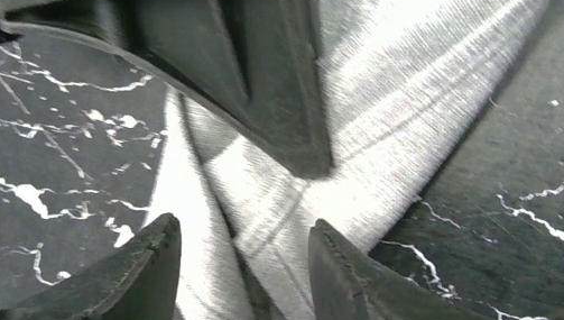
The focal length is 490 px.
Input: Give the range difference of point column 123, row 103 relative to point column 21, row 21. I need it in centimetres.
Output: 7.8 centimetres
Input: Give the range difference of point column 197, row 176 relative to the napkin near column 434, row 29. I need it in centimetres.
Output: 4.3 centimetres
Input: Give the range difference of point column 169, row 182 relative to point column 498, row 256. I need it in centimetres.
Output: 3.2 centimetres
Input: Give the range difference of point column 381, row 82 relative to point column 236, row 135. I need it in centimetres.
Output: -3.1 centimetres
